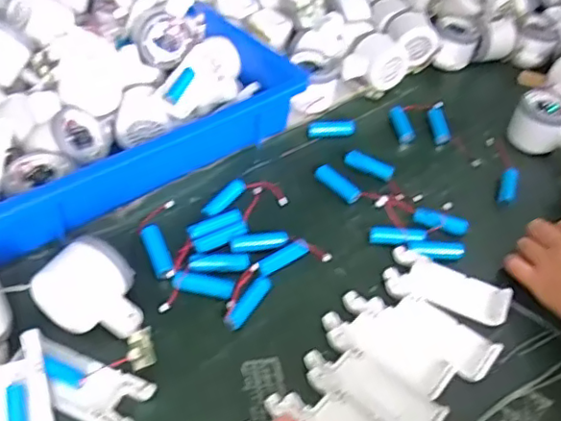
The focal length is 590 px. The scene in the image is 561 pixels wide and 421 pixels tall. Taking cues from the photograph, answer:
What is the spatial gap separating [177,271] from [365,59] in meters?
0.372

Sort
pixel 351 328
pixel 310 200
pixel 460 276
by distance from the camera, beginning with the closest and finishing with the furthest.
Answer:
1. pixel 351 328
2. pixel 460 276
3. pixel 310 200

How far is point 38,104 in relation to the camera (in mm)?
569

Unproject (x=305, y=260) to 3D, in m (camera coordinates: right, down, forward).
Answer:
(0.023, 0.045, 0.530)

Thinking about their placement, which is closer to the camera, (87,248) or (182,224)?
(87,248)

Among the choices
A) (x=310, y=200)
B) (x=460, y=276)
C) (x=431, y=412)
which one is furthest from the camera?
(x=310, y=200)

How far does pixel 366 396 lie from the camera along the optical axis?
1.452 feet

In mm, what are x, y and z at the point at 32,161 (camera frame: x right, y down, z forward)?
(-217, -42, 513)

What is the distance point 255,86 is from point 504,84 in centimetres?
39.5

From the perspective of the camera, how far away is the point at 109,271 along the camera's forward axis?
0.455 m

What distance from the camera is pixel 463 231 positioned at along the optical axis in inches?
22.12

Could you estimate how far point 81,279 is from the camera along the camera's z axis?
17.69 inches

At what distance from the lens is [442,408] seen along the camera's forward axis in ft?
1.419

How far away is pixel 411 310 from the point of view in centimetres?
49.9

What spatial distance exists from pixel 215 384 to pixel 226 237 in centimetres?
14.0

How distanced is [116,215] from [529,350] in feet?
1.248

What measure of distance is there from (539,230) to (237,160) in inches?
11.96

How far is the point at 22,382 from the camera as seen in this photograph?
405 mm

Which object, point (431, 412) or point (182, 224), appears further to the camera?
point (182, 224)

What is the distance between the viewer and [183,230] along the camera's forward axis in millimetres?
532

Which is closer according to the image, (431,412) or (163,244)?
(431,412)

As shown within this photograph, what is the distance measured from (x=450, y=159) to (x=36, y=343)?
1.510 feet

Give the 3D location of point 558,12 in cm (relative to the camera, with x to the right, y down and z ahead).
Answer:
(40.5, -28.9, 85.6)
